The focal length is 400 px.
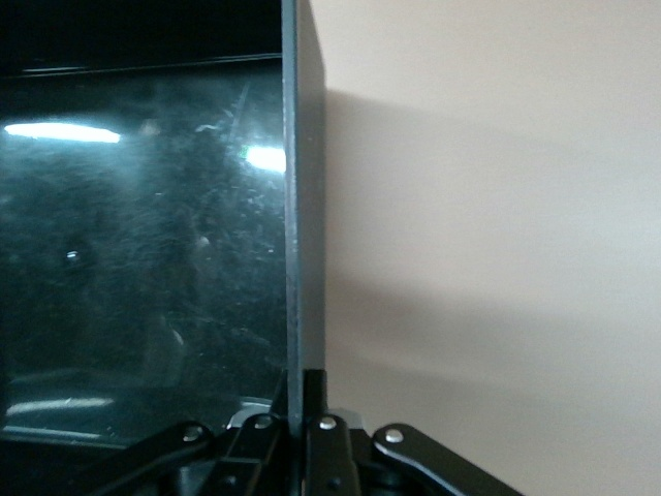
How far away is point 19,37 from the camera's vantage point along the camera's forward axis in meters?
0.198

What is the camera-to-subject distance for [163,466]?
0.325ft

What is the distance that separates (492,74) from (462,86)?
19 mm

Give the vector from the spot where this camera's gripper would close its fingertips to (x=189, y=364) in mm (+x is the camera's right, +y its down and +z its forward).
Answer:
(-70, 5, 61)

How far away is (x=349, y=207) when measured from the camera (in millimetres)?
250

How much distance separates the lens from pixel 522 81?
0.241m

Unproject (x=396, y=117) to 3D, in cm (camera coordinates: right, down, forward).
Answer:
(3.9, -8.2, 24.6)

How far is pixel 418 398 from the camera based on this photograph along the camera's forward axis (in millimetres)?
250

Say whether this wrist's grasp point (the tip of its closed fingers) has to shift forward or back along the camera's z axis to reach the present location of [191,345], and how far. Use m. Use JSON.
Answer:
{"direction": "forward", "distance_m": 0.060}

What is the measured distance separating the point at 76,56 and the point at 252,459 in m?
0.227

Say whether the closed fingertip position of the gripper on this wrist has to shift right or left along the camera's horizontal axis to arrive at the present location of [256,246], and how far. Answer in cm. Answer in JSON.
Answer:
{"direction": "left", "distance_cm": 3.0}

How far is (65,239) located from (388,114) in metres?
0.207

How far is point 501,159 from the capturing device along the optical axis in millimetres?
243

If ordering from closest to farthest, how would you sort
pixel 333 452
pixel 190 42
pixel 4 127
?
pixel 333 452 → pixel 190 42 → pixel 4 127

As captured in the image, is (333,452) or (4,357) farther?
(4,357)

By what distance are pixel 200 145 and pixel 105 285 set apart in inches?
3.88

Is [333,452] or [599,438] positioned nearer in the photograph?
[333,452]

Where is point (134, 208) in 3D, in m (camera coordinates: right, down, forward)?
(-0.112, -0.023, 0.224)

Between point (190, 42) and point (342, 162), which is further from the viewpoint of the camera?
point (342, 162)

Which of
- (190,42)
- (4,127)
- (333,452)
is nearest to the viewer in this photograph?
(333,452)

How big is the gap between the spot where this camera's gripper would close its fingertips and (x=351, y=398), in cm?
9.9

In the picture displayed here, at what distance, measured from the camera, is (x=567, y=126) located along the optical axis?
0.241m

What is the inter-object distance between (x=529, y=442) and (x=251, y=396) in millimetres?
175

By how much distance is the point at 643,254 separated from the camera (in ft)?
0.793

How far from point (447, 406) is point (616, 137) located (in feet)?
0.637

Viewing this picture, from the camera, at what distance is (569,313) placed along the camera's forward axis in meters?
0.245

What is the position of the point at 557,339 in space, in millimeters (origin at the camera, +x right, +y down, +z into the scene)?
(139, 56, 246)
